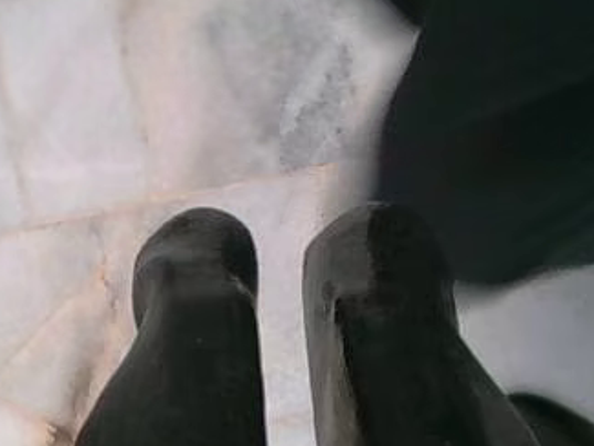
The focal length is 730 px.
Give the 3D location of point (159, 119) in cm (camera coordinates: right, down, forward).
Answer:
(-14.2, -10.6, 74.9)

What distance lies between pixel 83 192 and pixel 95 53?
150mm

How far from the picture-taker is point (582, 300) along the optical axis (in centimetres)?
64.9

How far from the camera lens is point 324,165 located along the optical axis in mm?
718

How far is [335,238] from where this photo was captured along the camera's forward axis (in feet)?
0.335

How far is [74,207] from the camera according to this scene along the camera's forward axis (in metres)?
0.753

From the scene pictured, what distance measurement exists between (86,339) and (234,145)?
248mm

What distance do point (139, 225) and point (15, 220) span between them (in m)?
0.142

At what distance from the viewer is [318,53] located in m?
0.731

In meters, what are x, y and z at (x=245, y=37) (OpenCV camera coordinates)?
(-0.053, -0.187, 0.745)

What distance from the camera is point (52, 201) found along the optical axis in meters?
0.758

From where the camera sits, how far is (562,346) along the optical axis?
647mm

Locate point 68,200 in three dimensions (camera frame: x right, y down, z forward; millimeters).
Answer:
(-240, -24, 755)

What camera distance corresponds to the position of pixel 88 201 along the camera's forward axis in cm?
75.2

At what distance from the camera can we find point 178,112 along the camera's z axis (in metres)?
0.747

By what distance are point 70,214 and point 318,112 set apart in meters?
0.277
